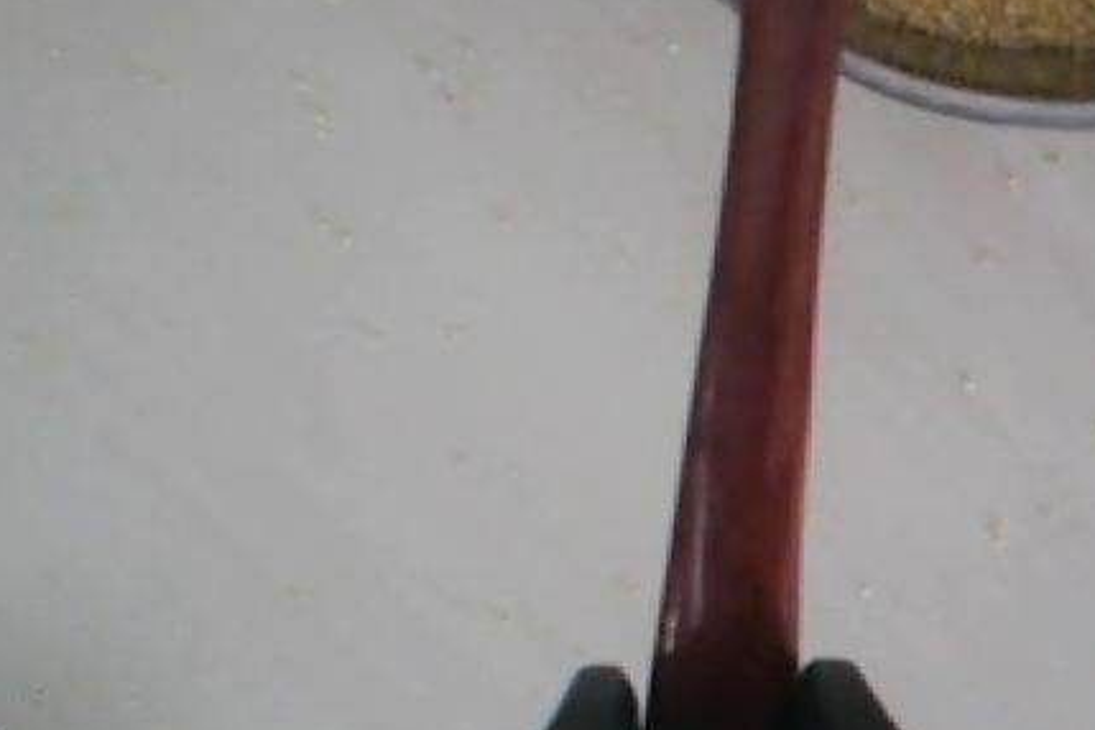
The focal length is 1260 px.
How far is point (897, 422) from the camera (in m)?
0.23
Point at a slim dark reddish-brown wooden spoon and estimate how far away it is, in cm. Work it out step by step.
Location: (731, 606)
Endpoints: (689, 429), (806, 441)
Apparent size = √((806 - 689)² + (441 - 429)²) = 118 px
Physical size ≈ 1.1 cm
Distance = focal length · physical size / apparent size = 1260 · 1.1 / 118 = 11.7 cm
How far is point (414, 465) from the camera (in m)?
0.25
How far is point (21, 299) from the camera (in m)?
0.25
